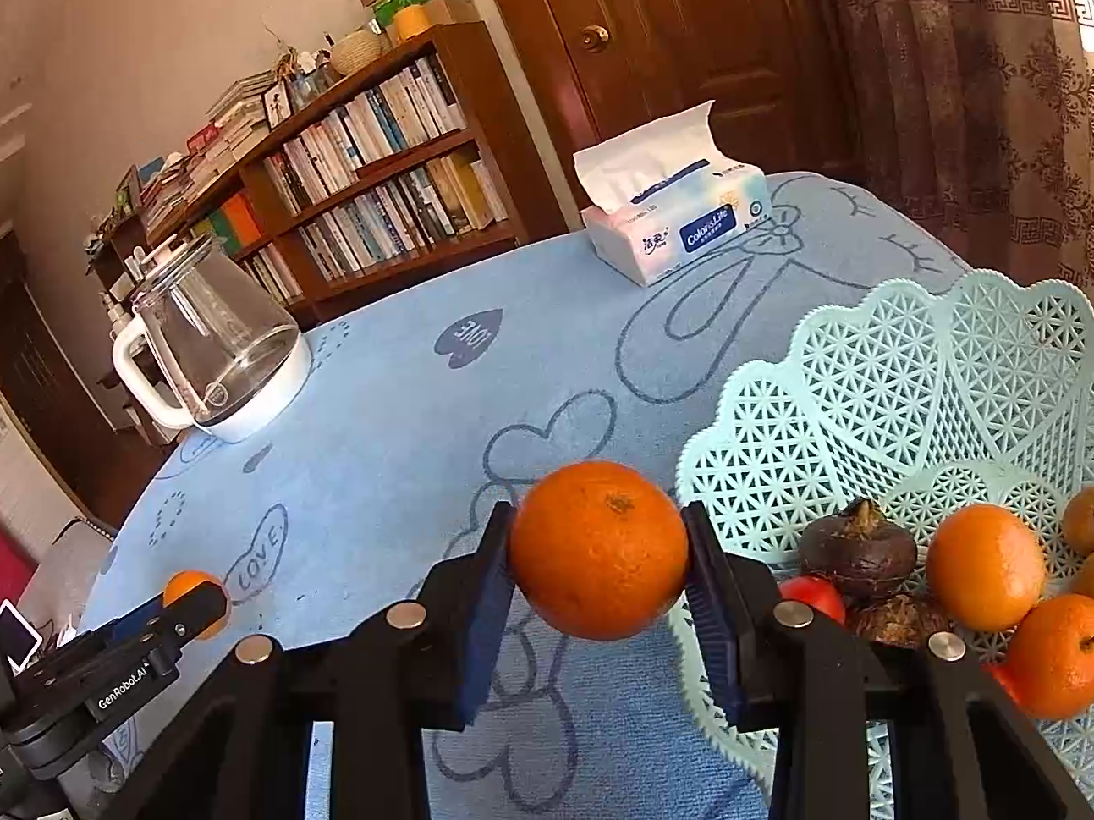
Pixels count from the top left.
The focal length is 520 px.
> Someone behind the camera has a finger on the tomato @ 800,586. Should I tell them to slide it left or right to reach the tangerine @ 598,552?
Left.
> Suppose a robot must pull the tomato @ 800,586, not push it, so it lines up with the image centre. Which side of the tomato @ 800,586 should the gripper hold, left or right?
Left.
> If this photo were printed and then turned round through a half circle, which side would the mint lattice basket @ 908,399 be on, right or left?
Left.
